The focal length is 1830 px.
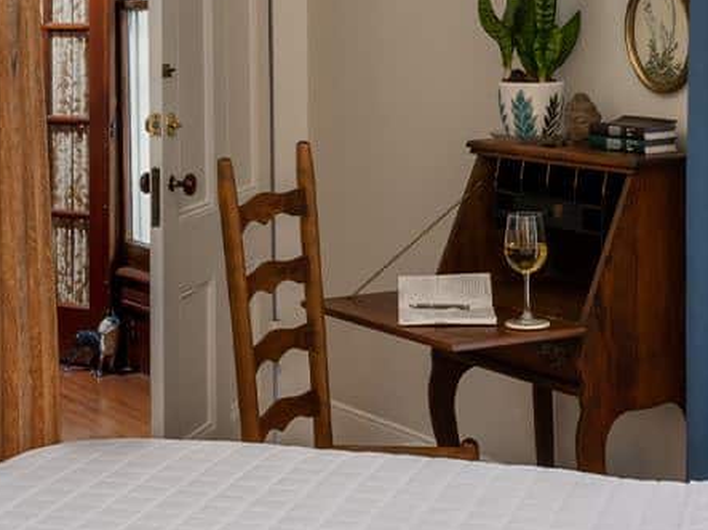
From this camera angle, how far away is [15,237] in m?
2.14

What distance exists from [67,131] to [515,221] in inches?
134

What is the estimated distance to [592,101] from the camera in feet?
13.5

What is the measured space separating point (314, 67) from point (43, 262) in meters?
3.12

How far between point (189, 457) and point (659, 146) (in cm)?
190

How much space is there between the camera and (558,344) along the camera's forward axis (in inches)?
150

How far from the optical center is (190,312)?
184 inches

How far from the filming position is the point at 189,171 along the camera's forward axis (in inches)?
181

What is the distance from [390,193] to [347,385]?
674 mm

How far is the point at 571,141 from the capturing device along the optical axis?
401 centimetres

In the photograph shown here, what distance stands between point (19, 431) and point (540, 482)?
633 mm

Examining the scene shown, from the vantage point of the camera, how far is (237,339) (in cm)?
354

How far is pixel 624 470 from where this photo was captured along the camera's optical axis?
4.28m

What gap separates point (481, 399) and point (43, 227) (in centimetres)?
269

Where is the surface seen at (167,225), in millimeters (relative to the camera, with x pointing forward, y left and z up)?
(4499, 457, 95)

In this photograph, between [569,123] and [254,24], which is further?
[254,24]

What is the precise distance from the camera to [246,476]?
2.07 metres

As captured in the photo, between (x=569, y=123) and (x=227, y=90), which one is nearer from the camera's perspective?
(x=569, y=123)

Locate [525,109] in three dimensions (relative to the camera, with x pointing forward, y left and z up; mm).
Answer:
(4080, -381, 346)

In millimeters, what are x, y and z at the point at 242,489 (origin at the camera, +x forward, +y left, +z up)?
(2014, 123, -248)
